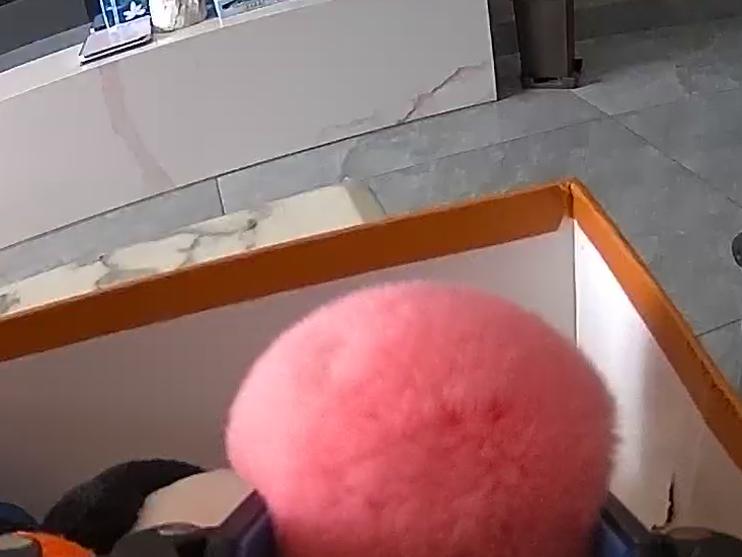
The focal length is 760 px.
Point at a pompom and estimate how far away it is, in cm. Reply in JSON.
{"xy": [420, 455], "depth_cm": 10.2}
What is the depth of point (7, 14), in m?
1.369
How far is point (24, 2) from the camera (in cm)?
136.9
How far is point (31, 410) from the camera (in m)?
0.230
